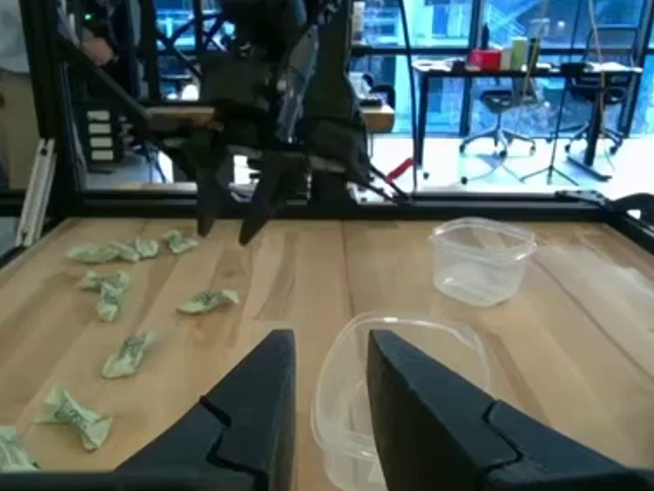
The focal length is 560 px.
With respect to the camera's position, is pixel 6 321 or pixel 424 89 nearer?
pixel 6 321

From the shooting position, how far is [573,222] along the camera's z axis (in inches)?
30.39

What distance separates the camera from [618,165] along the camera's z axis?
408.7 cm

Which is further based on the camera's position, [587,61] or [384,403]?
[587,61]

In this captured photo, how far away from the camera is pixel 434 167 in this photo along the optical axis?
12.521 feet

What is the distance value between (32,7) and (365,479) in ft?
2.173

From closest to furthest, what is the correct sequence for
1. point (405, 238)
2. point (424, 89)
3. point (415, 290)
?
1. point (415, 290)
2. point (405, 238)
3. point (424, 89)

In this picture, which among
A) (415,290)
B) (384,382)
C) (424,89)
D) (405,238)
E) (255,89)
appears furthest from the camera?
(424,89)

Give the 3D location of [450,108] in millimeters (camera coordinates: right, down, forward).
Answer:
(857, -960, 4081)

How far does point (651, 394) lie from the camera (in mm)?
408

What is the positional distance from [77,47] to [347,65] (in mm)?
340

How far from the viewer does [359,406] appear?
1.261 feet

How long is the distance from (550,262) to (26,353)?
0.530m

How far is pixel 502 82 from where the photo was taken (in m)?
3.974

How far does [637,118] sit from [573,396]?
444.0cm

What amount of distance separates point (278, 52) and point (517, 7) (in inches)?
159.29

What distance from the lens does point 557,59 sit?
13.312ft

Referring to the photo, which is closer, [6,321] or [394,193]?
[6,321]

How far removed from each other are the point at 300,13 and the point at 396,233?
34.1 cm

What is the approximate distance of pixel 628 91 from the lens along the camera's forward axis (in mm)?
4122

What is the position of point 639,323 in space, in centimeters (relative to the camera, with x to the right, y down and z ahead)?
(27.3, 6.9, 51.0)

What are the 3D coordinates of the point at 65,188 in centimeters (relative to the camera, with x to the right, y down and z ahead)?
(-34.9, -7.6, 73.3)

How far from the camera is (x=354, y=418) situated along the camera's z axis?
37.1cm
